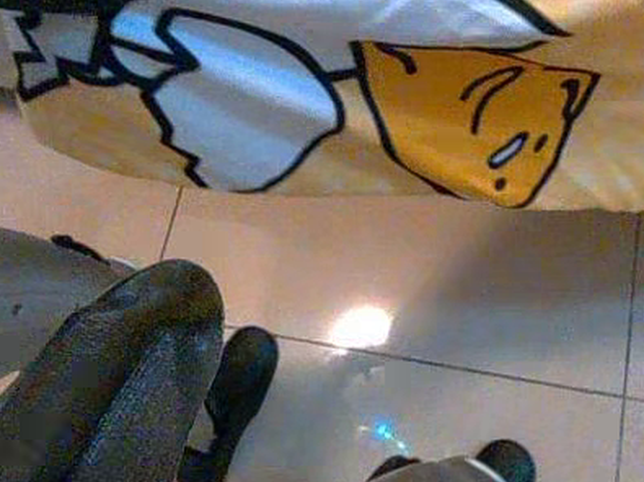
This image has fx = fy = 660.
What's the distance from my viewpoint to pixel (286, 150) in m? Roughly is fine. Around 0.37 m.
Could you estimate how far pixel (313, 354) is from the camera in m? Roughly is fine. Around 0.75 m.
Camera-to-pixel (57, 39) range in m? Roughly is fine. Around 0.30 m.
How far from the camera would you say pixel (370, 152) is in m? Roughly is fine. Around 0.38 m.
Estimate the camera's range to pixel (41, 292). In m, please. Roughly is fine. Around 0.38 m.
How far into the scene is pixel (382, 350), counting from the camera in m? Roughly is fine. Around 0.73 m.
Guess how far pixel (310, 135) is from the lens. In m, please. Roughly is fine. Around 0.36 m.
